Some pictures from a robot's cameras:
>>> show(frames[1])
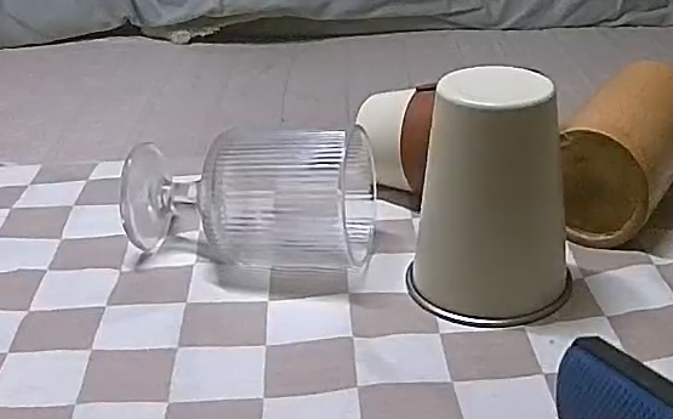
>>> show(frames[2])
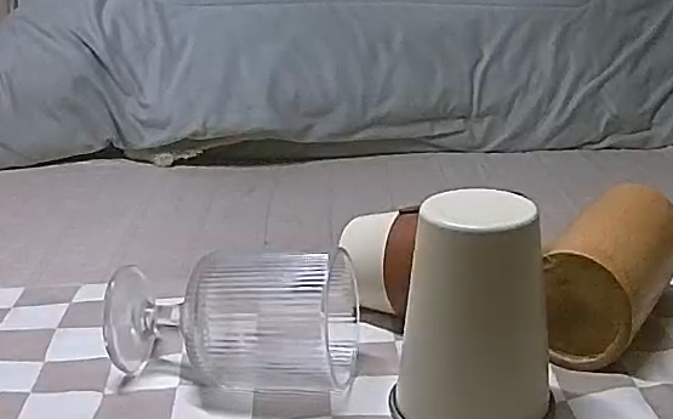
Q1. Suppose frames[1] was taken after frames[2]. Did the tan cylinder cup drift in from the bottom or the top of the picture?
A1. the bottom

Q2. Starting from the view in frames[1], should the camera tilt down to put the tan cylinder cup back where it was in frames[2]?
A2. no

